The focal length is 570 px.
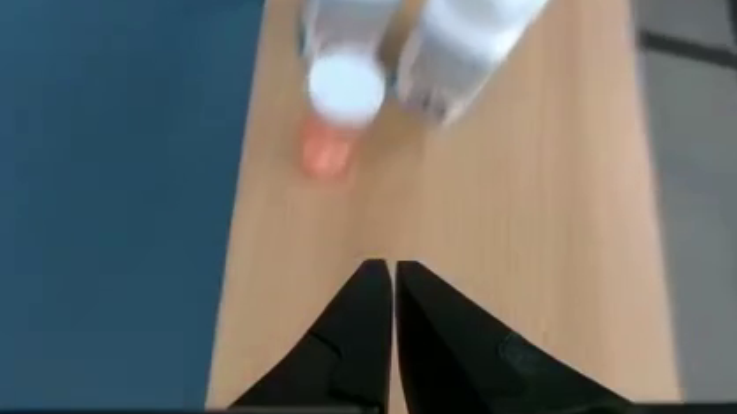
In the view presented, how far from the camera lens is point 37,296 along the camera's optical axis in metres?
0.341

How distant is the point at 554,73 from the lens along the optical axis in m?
0.293

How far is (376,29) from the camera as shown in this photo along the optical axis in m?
0.232

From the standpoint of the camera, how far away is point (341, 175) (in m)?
0.249

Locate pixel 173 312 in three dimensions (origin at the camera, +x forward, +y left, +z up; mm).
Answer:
(355, 121, -65)

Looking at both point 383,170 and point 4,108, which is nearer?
point 383,170

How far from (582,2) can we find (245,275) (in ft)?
0.758

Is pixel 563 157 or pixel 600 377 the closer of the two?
pixel 600 377

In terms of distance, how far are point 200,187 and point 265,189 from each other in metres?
0.160

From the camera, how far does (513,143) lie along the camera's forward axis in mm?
274

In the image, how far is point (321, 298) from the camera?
9.08 inches

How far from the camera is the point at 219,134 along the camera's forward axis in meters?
0.400

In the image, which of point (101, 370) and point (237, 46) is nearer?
point (101, 370)

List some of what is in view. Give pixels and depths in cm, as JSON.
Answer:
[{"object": "board", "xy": [494, 233], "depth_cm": 25.7}]

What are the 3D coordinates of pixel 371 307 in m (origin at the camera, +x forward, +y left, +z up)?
(0.084, 0.000, -0.014)

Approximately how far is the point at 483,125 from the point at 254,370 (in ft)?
0.493

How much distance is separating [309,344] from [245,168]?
178 millimetres

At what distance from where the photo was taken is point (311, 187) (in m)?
0.245
